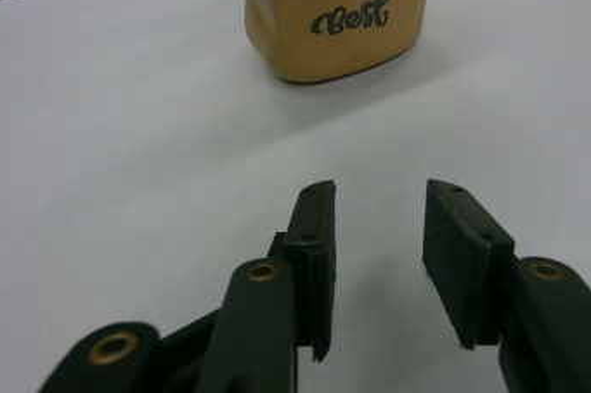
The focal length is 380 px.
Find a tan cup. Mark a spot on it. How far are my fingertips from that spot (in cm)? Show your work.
Where the fingertips would meet: pixel (381, 210), depth ≈ 11.4 cm
Tan cup: pixel (330, 25), depth ≈ 14.9 cm
Forward = object depth - fingertip depth = 14.9 - 11.4 = 3.5 cm
Right of the fingertips ≈ -1.7 cm
Down from the fingertips ≈ -7.1 cm
Straight-line distance = √(forward² + right² + down²) = √(3.5² + (-1.7)² + (-7.1)²) = 8.1 cm
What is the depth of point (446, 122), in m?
0.159
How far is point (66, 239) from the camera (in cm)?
14.9
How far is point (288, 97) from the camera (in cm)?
17.8
